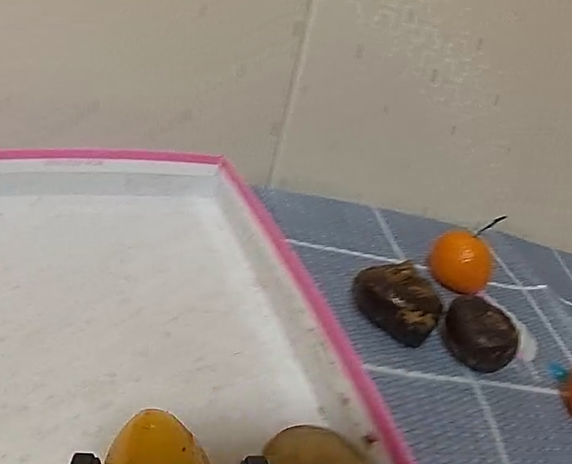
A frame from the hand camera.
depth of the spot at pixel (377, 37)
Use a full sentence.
Looking through the camera, the spot at pixel (377, 37) is about 33.4 centimetres away.
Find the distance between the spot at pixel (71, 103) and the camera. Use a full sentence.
The spot at pixel (71, 103) appears at a camera distance of 31.0 centimetres.
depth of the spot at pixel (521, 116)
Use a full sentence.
In camera coordinates, the spot at pixel (521, 116) has a depth of 38.3 centimetres.
